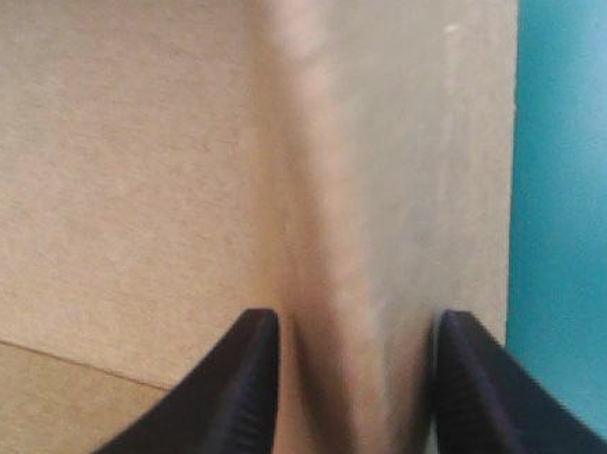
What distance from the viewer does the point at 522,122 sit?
20.7cm

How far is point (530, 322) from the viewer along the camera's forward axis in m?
0.21

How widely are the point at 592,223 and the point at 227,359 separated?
13.9 cm

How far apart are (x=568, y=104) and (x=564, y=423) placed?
0.456ft

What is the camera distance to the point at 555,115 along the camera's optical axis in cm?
20.2

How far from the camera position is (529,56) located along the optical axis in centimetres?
20.4

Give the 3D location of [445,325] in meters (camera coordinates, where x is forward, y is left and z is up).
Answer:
(0.112, -0.023, -0.016)

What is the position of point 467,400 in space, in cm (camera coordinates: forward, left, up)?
(9.7, -2.3, -2.4)

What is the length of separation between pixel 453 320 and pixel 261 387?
33mm

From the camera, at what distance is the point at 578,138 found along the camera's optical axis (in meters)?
0.20

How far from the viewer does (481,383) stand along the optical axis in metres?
0.09

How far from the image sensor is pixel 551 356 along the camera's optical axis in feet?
0.68

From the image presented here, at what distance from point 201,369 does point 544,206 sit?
14.0 cm

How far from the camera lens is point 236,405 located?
9.1 cm

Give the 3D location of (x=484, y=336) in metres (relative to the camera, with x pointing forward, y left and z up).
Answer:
(0.107, -0.028, -0.017)

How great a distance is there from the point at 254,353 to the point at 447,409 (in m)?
0.03

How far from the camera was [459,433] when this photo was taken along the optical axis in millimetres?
103

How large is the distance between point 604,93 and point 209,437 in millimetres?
163
